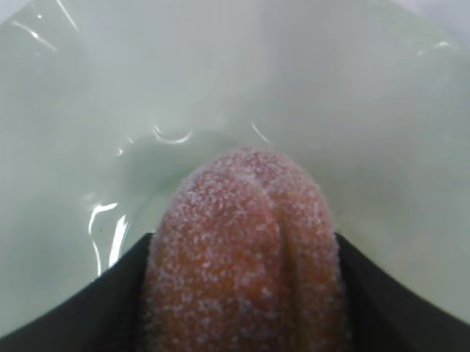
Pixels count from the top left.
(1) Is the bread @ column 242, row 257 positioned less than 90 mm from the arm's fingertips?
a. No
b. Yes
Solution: b
